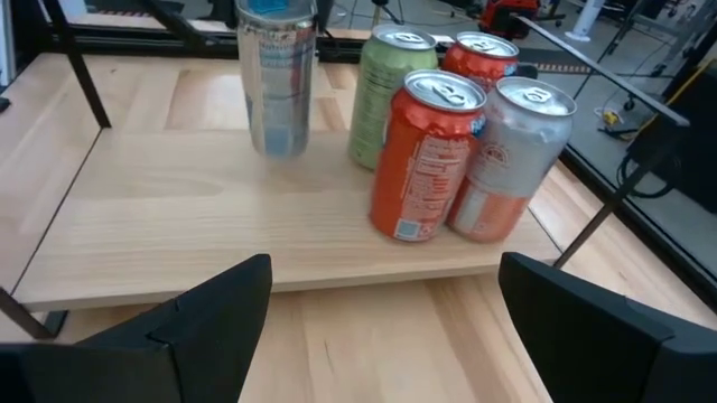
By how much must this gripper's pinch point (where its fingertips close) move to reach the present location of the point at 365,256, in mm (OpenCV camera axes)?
(-3, 23, 181)

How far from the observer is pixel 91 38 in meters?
0.569

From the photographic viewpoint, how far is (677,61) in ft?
10.472

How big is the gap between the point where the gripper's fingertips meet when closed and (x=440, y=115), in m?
0.144

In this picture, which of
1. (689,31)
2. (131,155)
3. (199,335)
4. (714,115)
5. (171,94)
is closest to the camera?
(199,335)

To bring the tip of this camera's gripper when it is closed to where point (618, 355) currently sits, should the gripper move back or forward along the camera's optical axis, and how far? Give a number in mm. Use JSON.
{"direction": "back", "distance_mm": 45}

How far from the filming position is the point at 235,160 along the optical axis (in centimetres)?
35.3

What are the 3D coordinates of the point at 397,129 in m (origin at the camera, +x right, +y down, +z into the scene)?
(0.027, -0.050, 0.243)

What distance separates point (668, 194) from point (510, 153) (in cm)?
231.3

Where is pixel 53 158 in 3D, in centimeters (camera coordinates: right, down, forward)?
(-32.0, -4.9, 38.0)

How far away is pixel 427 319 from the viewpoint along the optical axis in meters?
0.302

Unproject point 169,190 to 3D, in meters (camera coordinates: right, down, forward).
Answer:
(-0.161, -0.012, 0.312)

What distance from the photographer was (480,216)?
0.957 ft

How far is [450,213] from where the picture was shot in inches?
12.20

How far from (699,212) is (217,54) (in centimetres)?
238.3

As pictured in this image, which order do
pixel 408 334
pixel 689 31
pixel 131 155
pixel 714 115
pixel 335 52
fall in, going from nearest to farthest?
pixel 408 334
pixel 131 155
pixel 335 52
pixel 714 115
pixel 689 31

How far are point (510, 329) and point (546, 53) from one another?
3697mm

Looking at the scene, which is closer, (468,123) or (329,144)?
(468,123)

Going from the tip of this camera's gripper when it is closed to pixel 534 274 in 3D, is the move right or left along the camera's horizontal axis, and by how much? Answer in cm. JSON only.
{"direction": "right", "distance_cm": 3.3}

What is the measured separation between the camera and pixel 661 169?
196.8 centimetres

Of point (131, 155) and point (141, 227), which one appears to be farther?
point (131, 155)

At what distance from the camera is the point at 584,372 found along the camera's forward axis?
7.3cm

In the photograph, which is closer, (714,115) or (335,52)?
(335,52)

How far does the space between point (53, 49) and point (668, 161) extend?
255.0 cm

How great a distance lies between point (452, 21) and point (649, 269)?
3.694 m

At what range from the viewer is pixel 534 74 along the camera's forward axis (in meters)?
0.658

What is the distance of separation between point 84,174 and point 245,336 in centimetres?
31.0
